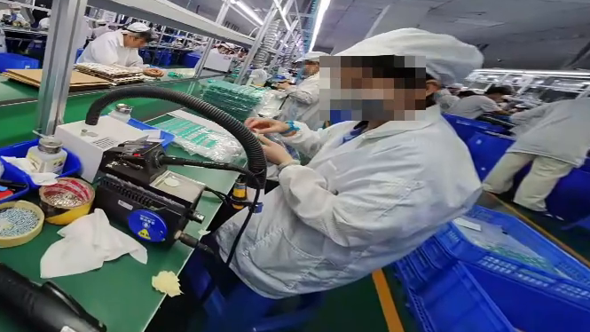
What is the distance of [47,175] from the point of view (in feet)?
1.138

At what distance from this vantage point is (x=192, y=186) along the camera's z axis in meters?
0.443

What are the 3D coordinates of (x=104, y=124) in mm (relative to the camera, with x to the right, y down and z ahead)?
(-350, -90, 493)

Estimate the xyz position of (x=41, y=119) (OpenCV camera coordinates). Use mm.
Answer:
(-429, -89, 387)

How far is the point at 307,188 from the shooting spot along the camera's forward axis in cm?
82.5

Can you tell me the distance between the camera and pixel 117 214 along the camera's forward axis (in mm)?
395

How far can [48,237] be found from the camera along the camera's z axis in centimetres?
32.1

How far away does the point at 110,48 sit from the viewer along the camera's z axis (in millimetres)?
1405

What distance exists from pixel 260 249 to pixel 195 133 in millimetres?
448

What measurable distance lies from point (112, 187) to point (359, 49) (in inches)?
24.72

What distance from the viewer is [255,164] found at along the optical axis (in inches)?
19.76

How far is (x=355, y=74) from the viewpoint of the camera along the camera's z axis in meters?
1.259

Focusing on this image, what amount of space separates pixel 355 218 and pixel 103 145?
0.551 metres

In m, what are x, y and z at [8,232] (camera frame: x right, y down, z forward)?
(-0.336, 0.139, 0.282)

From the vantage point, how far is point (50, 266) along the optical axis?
0.295 meters
